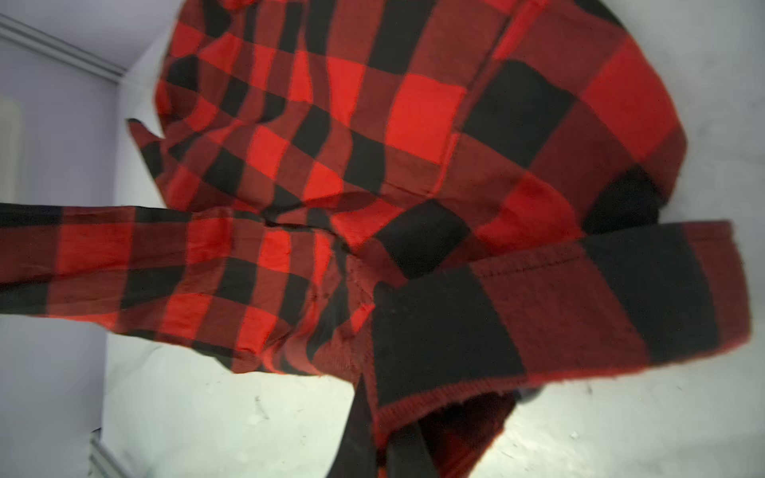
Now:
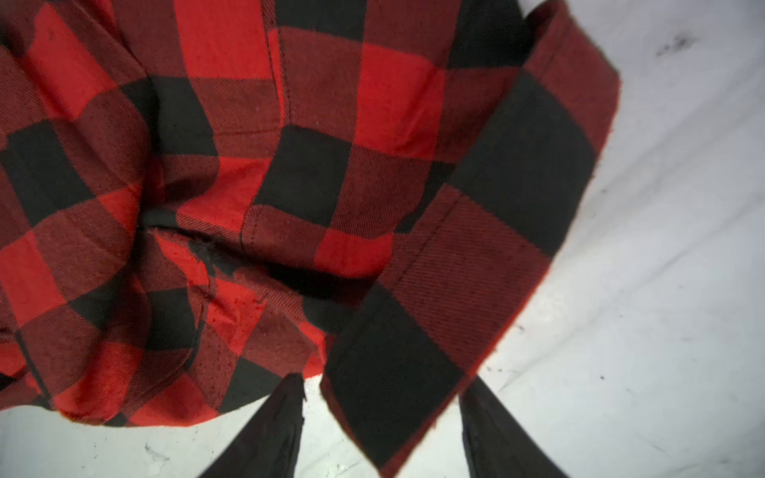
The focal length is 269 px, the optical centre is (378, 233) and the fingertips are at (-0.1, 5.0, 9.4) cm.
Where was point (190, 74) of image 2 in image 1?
[386, 142]
